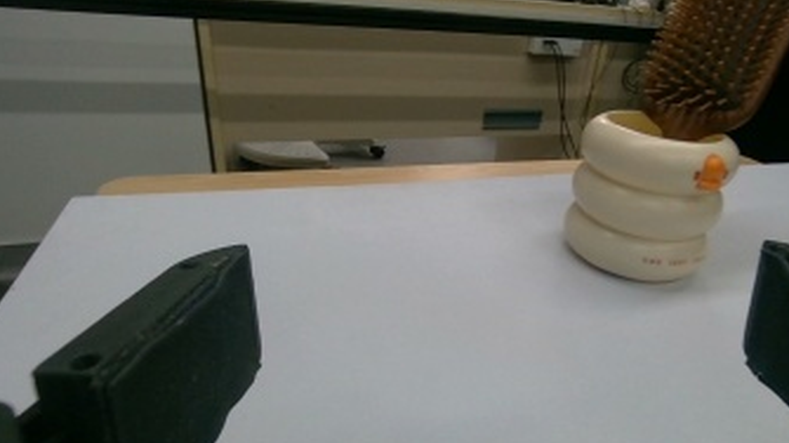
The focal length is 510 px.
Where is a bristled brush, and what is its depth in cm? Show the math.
Pixel: (740, 1)
Opposite edges: (667, 16), (776, 67)
Size in the image = sqrt((776 - 667)^2 + (67 - 16)^2) = 120 px
True size ≈ 8.1 cm
Depth = focal length * true size / size in the image = 510 * 8.1 / 120 = 34.4 cm
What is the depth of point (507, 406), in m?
0.239
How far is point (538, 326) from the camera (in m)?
0.297
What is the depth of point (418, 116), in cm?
156.0
